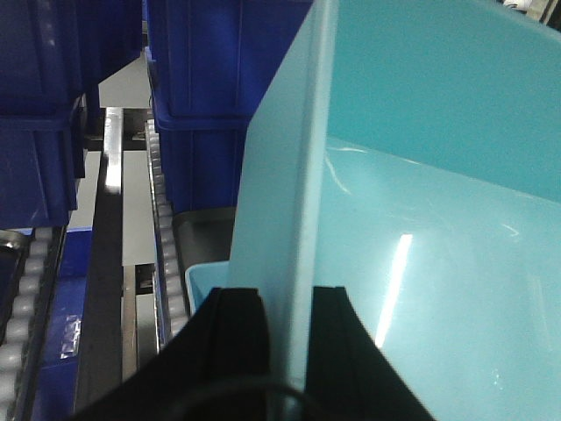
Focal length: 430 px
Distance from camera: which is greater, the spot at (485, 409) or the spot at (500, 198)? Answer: The spot at (500, 198)
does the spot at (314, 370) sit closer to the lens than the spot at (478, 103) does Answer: Yes
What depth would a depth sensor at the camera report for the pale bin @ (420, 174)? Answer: 244 millimetres
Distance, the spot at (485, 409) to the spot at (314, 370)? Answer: 174 millimetres
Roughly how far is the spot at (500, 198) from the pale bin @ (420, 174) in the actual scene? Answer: 57 millimetres
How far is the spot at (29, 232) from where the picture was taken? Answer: 628 millimetres
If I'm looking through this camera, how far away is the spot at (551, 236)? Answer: 261 millimetres
